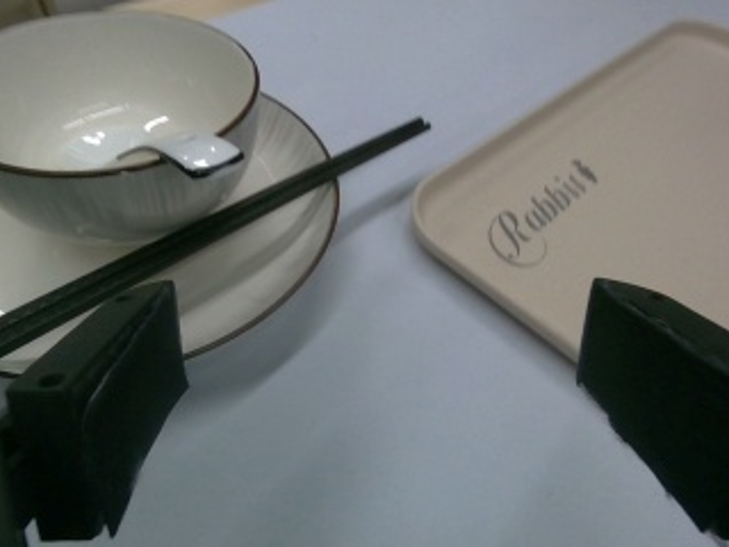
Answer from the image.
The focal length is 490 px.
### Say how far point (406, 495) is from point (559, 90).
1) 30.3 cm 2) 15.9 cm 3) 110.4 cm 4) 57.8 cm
1) 30.3 cm

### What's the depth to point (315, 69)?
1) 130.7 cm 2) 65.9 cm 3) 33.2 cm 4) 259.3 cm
3) 33.2 cm

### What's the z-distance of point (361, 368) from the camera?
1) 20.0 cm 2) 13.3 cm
1) 20.0 cm

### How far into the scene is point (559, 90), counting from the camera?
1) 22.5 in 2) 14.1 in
2) 14.1 in

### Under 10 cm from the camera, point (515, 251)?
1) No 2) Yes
1) No

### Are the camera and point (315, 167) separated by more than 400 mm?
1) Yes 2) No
2) No

